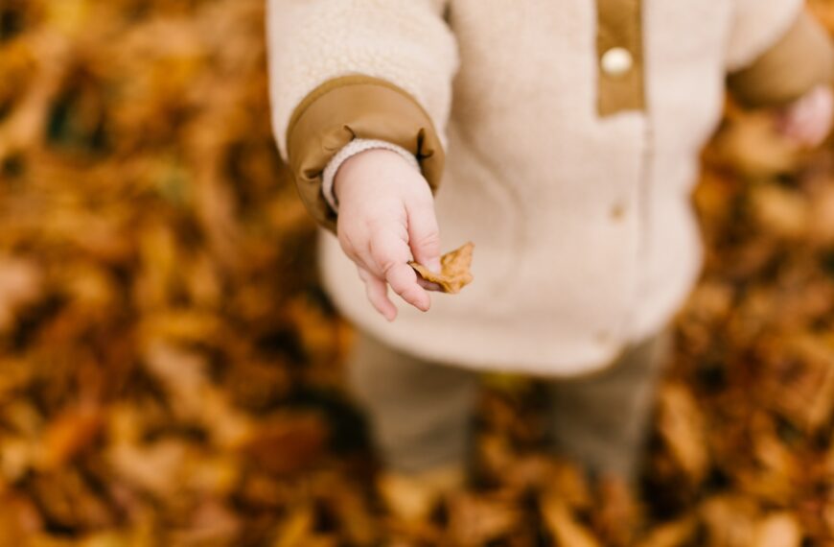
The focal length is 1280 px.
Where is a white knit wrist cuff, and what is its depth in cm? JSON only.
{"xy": [351, 153], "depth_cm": 68.6}
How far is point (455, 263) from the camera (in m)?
0.692
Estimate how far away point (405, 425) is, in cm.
105.6
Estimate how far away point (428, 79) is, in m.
0.718
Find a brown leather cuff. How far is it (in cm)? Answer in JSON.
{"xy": [352, 122], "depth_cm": 68.3}
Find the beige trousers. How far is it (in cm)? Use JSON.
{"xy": [449, 397], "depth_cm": 105.6}
